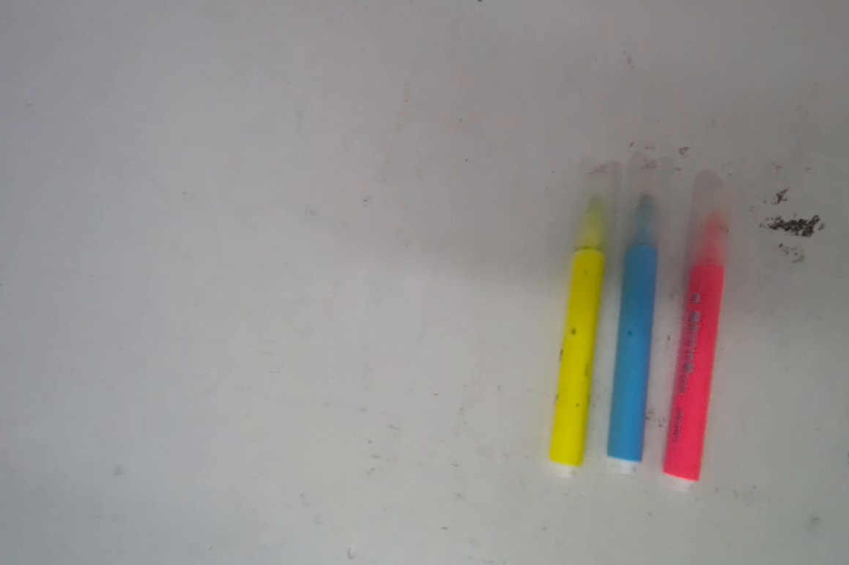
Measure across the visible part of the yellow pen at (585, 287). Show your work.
Physical size ≈ 14.1 cm
Edge pixels: (564, 473), (599, 166)
Apparent size = sqrt((599 - 564)^2 + (473 - 166)^2) = 309 px
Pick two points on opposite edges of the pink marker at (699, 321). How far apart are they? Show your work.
Physical size ≈ 11.8 cm
Edge pixels: (681, 478), (712, 212)
Apparent size = sqrt((712 - 681)^2 + (478 - 212)^2) = 268 px
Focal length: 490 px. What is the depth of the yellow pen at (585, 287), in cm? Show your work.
Depth = focal length * physical size / apparent size = 490 * 14.1 / 309 = 22.4 cm
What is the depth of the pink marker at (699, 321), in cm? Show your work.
Depth = focal length * physical size / apparent size = 490 * 11.8 / 268 = 21.6 cm
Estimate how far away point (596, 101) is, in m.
0.251
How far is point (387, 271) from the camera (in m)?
0.244
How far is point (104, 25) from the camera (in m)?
0.262
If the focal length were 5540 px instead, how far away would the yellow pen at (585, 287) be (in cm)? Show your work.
Depth = focal length * physical size / apparent size = 5540 * 14.1 / 309 = 252.8 cm
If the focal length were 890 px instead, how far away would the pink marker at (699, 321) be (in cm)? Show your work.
Depth = focal length * physical size / apparent size = 890 * 11.8 / 268 = 39.2 cm
